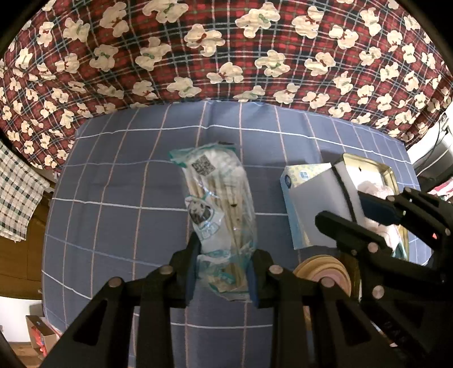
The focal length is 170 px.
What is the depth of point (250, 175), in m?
0.307
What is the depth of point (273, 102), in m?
0.393
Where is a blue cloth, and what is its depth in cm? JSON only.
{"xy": [119, 198], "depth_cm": 28.2}
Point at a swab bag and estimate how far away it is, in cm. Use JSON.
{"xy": [218, 204], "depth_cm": 10.1}
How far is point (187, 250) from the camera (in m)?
0.095
